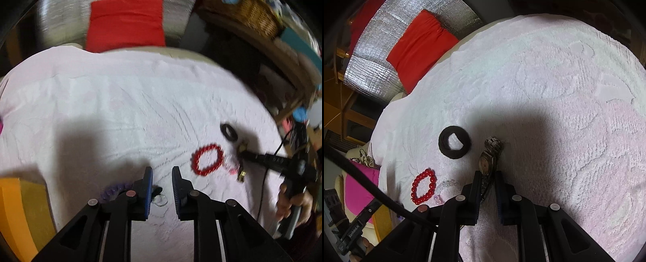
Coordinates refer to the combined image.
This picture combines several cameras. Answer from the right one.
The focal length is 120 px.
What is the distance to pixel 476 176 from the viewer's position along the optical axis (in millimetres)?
104

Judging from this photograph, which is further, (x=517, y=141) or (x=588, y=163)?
(x=517, y=141)

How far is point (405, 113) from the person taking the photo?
1.142 feet

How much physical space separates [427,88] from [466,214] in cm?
32.4

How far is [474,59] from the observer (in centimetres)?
19.9

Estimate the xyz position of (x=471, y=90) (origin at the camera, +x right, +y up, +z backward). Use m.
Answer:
(-0.022, 0.075, -0.171)

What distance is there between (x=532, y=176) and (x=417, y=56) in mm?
710

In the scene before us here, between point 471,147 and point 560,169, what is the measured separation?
96mm

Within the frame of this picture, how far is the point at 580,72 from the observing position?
89 mm

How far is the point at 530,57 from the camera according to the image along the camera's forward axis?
13.1 centimetres

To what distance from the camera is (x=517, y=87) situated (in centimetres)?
13.0

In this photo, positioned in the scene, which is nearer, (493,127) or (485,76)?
(493,127)

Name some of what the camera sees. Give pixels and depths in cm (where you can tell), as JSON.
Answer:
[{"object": "pink cloth", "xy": [358, 187]}, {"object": "watch", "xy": [486, 161], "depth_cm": 11.9}]

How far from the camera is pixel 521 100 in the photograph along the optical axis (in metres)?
0.123

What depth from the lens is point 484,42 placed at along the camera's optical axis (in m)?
0.205

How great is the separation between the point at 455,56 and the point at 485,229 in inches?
13.22

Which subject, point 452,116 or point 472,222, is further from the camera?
point 452,116

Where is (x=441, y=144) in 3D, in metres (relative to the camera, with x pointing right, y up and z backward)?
(-0.061, -0.003, -0.160)
